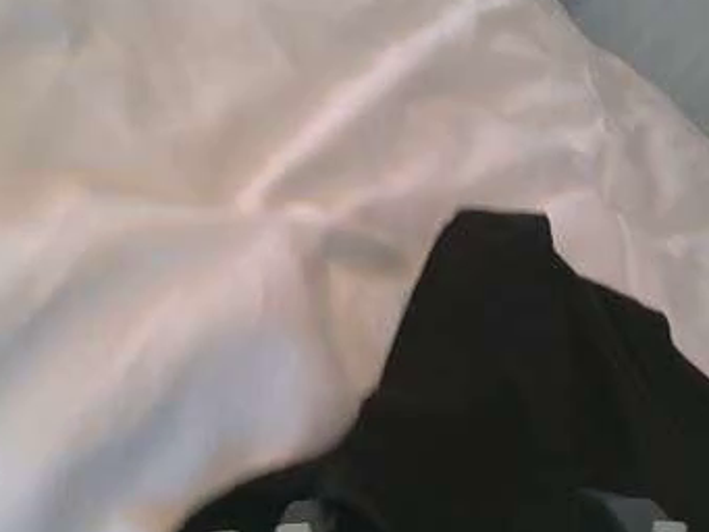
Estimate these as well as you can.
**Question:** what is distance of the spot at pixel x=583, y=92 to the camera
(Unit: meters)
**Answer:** around 0.837 m

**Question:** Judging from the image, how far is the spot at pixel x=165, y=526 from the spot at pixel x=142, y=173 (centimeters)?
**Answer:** around 14.4 cm

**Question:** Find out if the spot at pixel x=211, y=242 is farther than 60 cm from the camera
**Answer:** no

